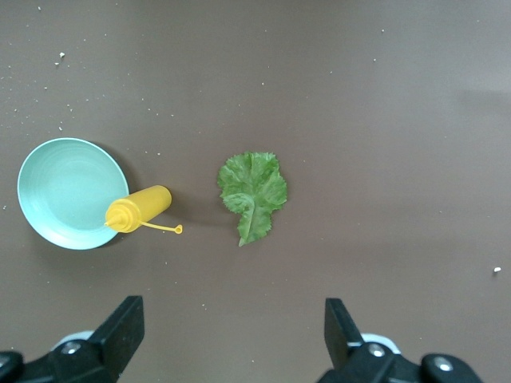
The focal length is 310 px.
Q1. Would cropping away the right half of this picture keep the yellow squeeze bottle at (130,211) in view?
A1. Yes

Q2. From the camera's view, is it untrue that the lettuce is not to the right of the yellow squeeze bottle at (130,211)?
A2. Yes

